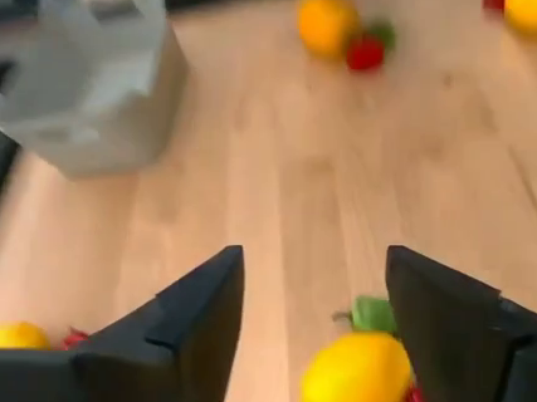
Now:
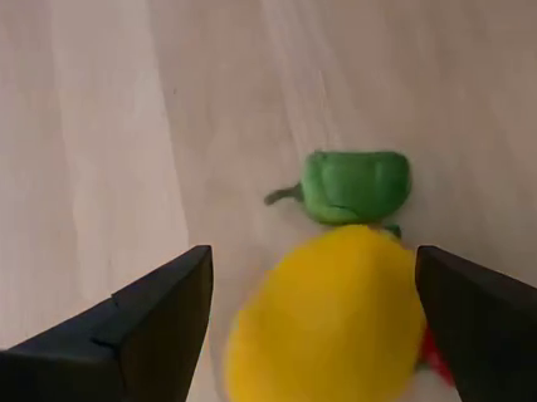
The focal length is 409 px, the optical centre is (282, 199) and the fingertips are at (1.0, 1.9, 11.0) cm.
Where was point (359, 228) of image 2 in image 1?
[380, 334]
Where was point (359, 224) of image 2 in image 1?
[380, 332]
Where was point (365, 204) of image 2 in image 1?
[384, 323]
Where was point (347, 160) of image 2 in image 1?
[376, 301]
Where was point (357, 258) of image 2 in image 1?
[376, 346]
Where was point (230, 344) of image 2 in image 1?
[299, 392]
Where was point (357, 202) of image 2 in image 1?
[379, 323]
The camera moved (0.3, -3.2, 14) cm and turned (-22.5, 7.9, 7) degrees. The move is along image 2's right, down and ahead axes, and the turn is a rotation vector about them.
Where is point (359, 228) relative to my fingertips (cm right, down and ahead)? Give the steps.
In image 1: (380, 334)
Lens distortion: small
Corrected for the turn = (380, 334) rotated by (22.5, -7.9, -7) degrees = (324, 159)
Disparity in y = 159 - 228 = -69 px
Pixels from centre = 159 - 199 = -40 px
Depth = (focal length × move down - pixels from centre × move ahead) / disparity = (409 × (-3.2) - (-40) × 14) / (-69) = (-1308.8 - (-560)) / (-69) = -748.8 / (-69) = 10.9 cm
Right of the camera = (x - centre x) × depth / focal length = (359 - 282) × 10.9 / 409 = 2.1 cm
Down from the camera = (y - centre y) × depth / focal length = (228 - 199) × 10.9 / 409 = 0.8 cm
From the fingertips = (right, down, depth) - fingertips = (2.1, 0.8, 10.9) - (1.0, 1.9, 11.0) = (1.1, -1.1, -0.1) cm
Between the fingers? maybe
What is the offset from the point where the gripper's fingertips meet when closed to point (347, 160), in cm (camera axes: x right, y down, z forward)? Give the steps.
In image 1: (376, 301)
Lens distortion: small, but the parallax is too slight for a reliable depth
Depth by eye ≈ 12.5 cm
Right of the camera = (x - centre x) × depth / focal length = (347 - 282) × 12.5 / 409 = 2.0 cm
Down from the camera = (y - centre y) × depth / focal length = (160 - 199) × 12.5 / 409 = -1.2 cm
From the fingertips = (right, down, depth) - fingertips = (2.0, -1.2, 12.5) - (1.0, 1.9, 11.0) = (1.0, -3.1, 1.5) cm
Between the fingers? no
